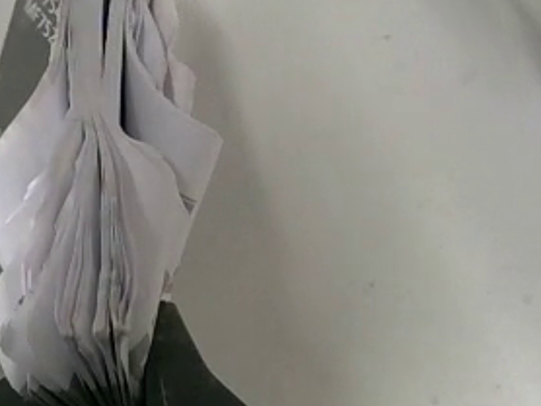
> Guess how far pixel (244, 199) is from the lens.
The camera is 0.302m from pixel (244, 199).
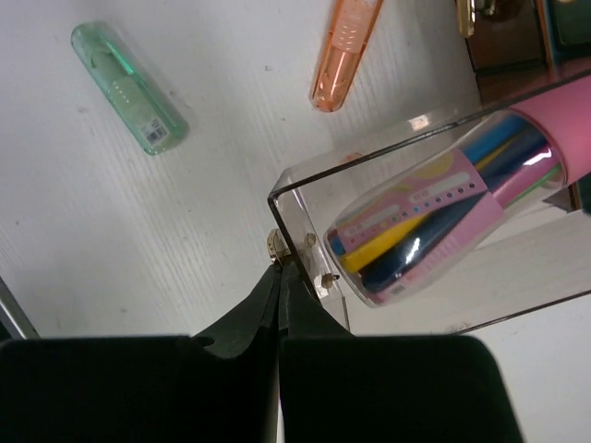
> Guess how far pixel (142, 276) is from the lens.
The camera is 0.274m from pixel (142, 276).
